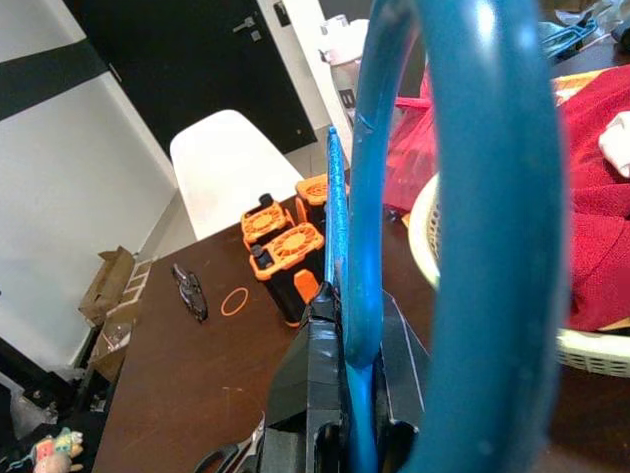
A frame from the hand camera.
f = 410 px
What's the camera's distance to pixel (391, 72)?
6.2cm
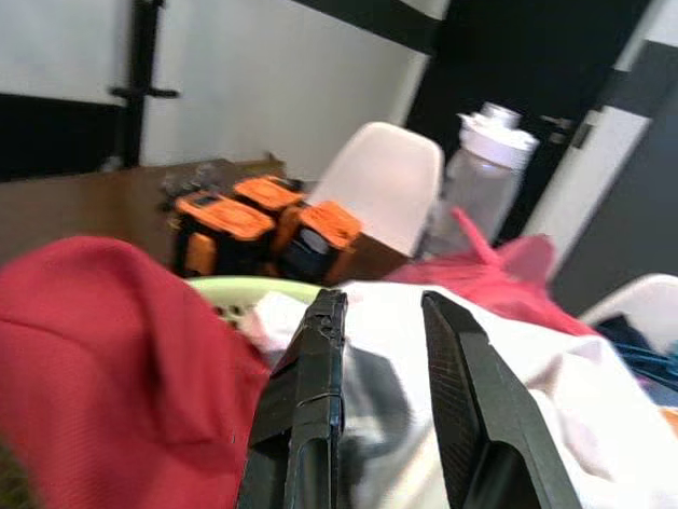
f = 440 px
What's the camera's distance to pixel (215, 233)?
37.2cm
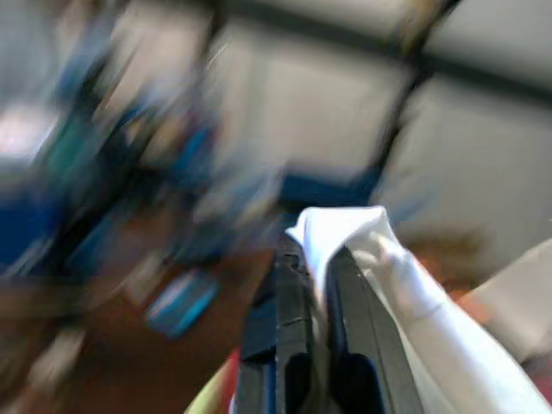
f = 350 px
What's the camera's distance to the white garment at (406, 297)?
9.3cm
